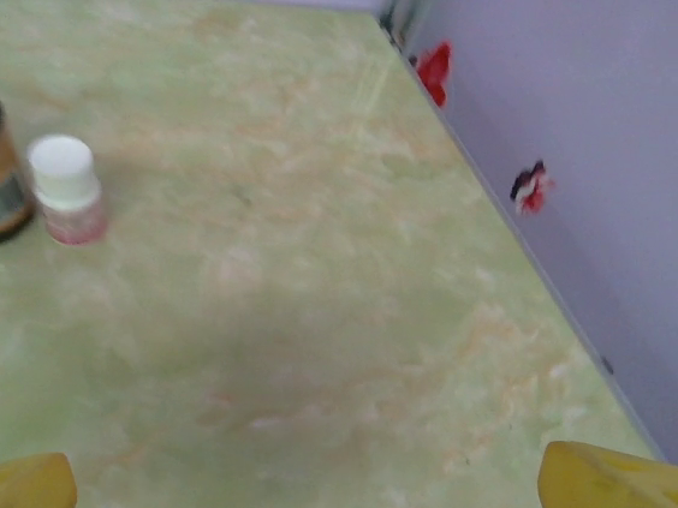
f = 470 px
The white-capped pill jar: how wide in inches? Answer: In reality, the white-capped pill jar is 1.1 in wide.
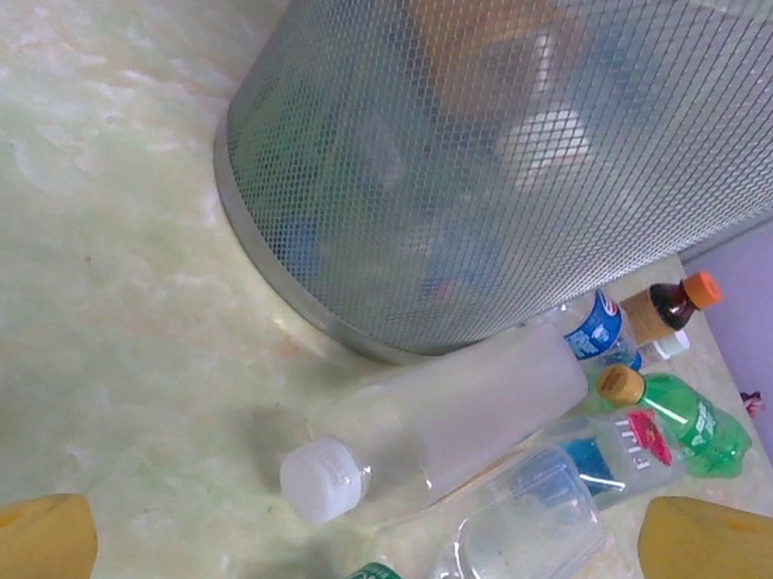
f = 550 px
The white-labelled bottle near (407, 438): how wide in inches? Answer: In reality, the white-labelled bottle near (407, 438) is 2.2 in wide.
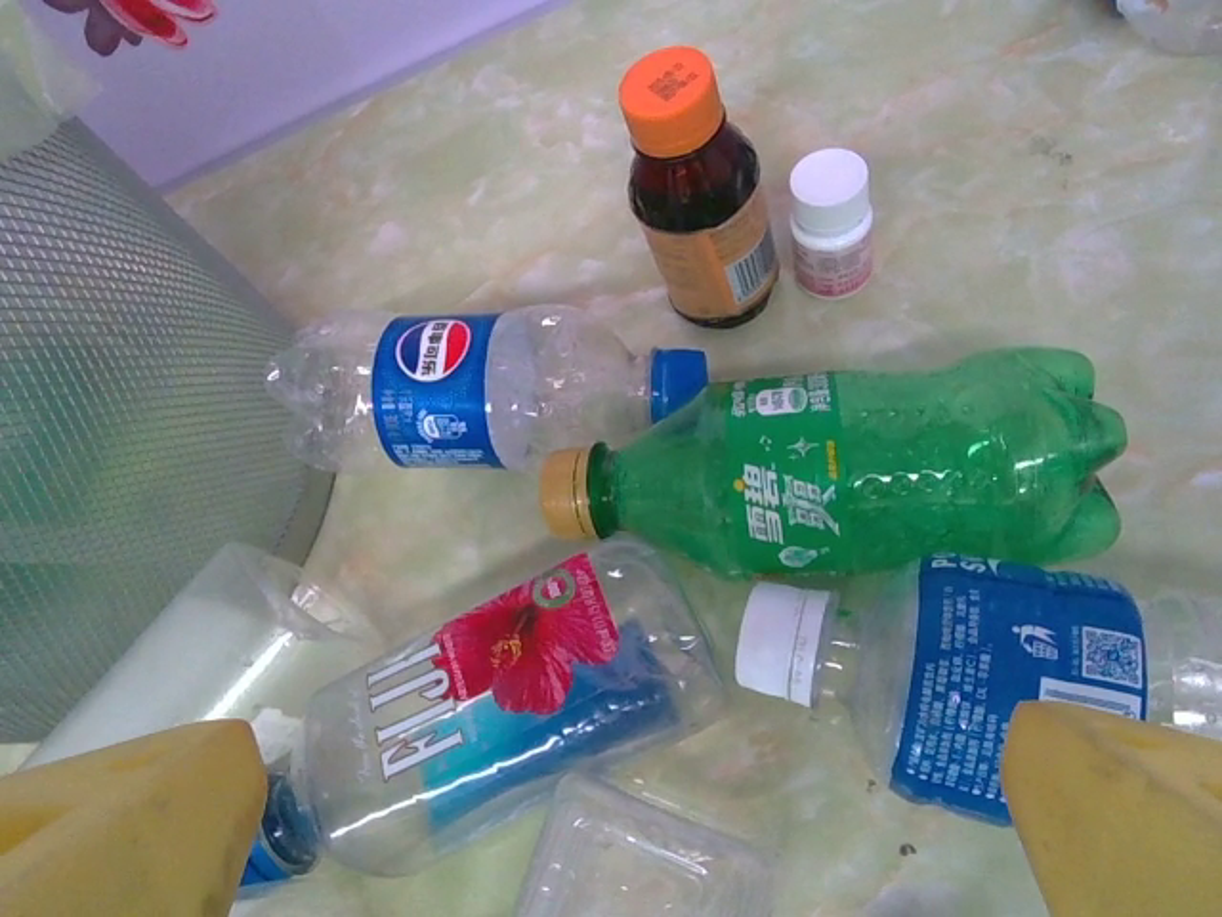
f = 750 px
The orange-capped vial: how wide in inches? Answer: In reality, the orange-capped vial is 1.6 in wide.
